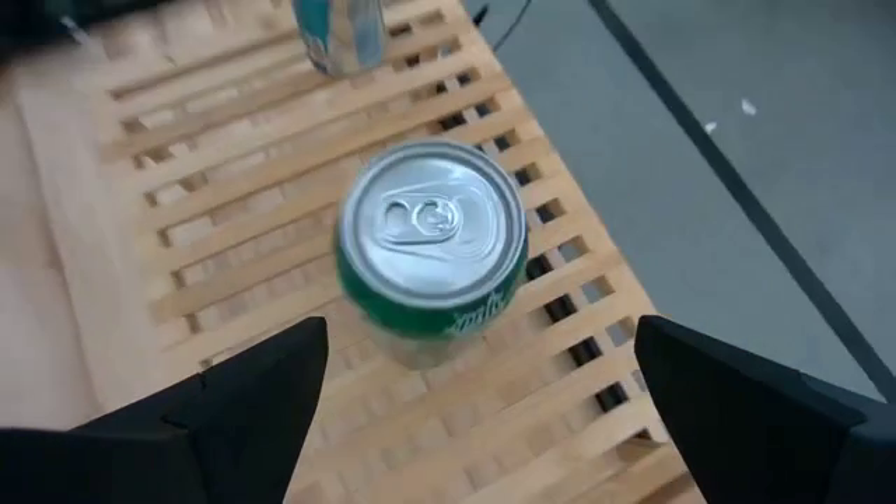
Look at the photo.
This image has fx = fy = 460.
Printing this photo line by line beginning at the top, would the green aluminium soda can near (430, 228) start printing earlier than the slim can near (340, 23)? no
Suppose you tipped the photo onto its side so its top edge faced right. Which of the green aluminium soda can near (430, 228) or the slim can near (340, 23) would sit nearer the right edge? the slim can
